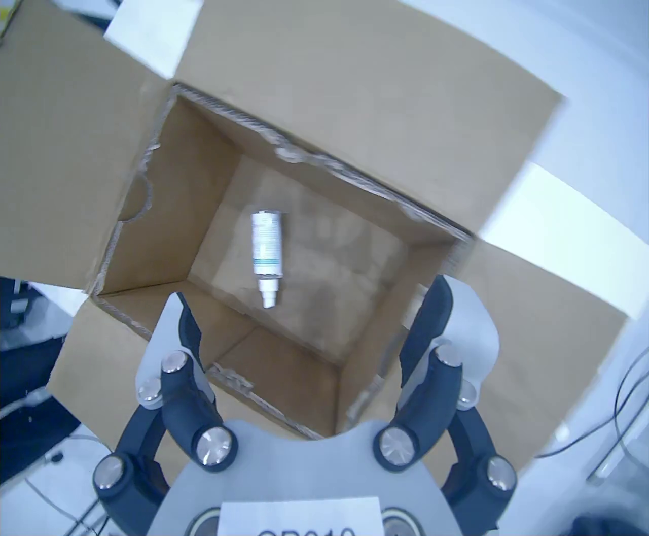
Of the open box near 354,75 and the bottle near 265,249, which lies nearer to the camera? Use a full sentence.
Of the bottle near 265,249 and the open box near 354,75, the one nearer the lens is the open box.
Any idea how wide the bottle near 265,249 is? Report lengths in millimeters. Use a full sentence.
The real width of the bottle near 265,249 is roughly 41 mm.
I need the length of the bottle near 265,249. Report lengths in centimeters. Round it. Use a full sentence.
A ruler laid along the bottle near 265,249 would read about 14 cm.
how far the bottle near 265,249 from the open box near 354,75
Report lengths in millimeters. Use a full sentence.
The estimated distance from the open box near 354,75 to the bottle near 265,249 is 222 mm.
